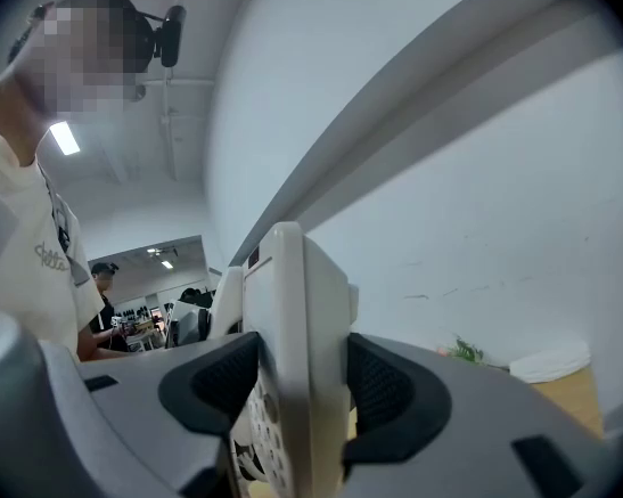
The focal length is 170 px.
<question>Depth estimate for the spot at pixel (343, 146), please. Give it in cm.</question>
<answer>49.7 centimeters</answer>
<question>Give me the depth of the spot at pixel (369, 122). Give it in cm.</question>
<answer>40.9 centimeters</answer>
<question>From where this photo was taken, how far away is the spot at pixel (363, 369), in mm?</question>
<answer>71 millimeters</answer>
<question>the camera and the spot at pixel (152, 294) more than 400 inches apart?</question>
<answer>Nope</answer>
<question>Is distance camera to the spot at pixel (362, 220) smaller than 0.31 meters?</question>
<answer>Nope</answer>
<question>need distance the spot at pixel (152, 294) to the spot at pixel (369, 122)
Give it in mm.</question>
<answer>6384 millimeters</answer>
